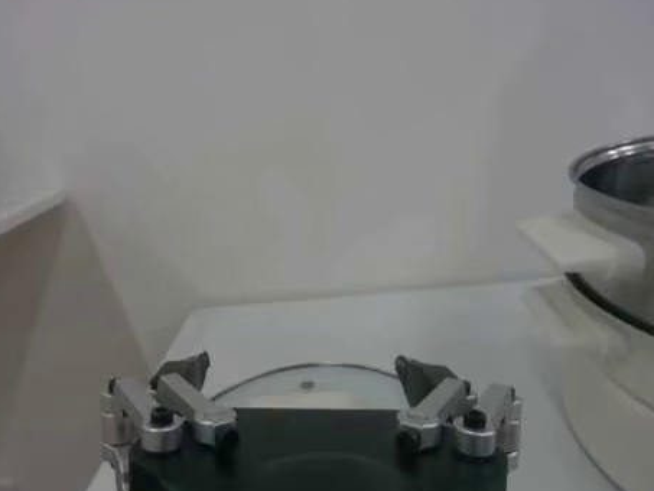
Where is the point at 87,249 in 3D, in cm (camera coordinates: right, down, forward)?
(-36.8, 0.5, 69.9)

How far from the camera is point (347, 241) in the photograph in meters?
0.674

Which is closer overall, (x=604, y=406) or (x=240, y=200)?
(x=604, y=406)

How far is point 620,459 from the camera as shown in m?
0.337

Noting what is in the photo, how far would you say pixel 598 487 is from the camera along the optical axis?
356 mm

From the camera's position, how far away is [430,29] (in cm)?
58.5

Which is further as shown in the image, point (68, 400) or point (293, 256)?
point (68, 400)

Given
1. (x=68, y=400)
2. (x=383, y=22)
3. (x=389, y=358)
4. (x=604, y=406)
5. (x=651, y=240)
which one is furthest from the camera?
(x=68, y=400)

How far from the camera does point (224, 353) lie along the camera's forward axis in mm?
584

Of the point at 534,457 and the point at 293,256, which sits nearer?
the point at 534,457

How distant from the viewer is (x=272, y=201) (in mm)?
661

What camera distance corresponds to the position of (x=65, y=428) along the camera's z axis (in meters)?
0.812

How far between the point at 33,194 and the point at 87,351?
0.272 meters

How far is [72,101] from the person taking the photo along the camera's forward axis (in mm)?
631

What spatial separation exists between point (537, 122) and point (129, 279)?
23.94 inches

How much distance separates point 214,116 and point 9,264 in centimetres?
41.8

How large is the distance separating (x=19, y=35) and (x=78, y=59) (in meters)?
0.087

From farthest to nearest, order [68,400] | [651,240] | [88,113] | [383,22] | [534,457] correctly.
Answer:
[68,400], [88,113], [383,22], [534,457], [651,240]

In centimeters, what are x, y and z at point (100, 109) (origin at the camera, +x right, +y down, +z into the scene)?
(-31.3, -18.8, 63.2)

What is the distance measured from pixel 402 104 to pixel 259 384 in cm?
38.3

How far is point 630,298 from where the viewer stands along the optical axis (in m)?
0.299

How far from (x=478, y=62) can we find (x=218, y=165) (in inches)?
13.92

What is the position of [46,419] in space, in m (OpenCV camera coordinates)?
(-0.506, 0.314, 0.809)
